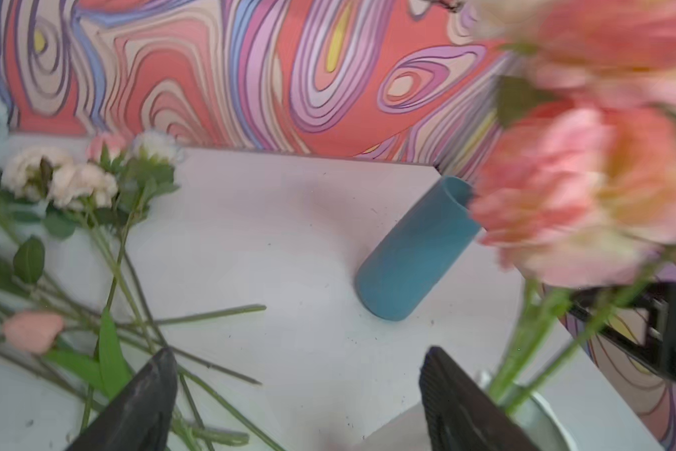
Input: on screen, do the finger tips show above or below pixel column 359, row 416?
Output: The finger tips appear above pixel column 359, row 416 in the picture.
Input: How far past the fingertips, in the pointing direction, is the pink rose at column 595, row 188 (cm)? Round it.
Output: Close to 5 centimeters.
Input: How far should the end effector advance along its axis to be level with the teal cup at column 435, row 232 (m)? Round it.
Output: Still 0.28 meters.
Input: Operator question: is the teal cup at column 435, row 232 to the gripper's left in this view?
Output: No
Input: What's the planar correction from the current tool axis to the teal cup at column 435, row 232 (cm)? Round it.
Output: Aligning the claw with the teal cup at column 435, row 232 in the gripper's own frame takes 17 centimeters to the right and 16 centimeters down.
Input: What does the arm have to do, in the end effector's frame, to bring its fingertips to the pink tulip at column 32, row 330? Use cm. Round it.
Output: It's 25 centimeters to the left, 17 centimeters down and 16 centimeters forward.
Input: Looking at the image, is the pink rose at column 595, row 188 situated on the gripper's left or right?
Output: Right, I think.
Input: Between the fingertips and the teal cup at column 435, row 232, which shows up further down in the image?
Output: The fingertips are further down in the image.
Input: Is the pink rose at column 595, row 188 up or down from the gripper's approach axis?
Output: To aim directly at the pink rose at column 595, row 188, the end effector must shift, in its own frame, up.
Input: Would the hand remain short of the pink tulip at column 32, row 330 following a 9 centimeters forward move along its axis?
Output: Yes
